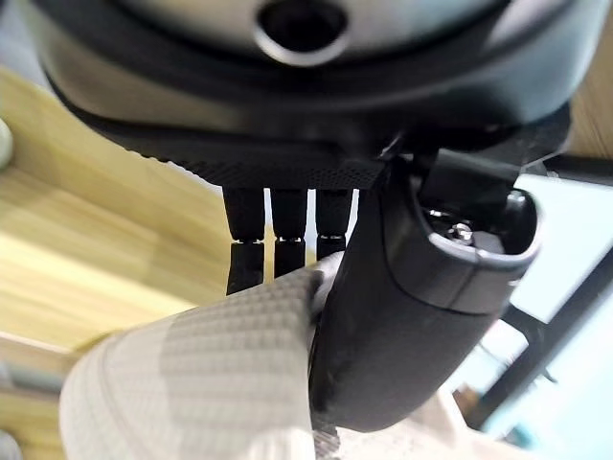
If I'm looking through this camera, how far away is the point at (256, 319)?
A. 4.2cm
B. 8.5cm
B.
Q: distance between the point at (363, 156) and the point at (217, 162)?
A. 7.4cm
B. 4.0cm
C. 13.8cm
B.
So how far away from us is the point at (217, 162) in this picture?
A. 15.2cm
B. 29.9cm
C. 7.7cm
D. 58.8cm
C.
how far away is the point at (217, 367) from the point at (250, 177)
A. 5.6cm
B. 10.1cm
A.
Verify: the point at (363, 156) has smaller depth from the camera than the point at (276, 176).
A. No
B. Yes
B.
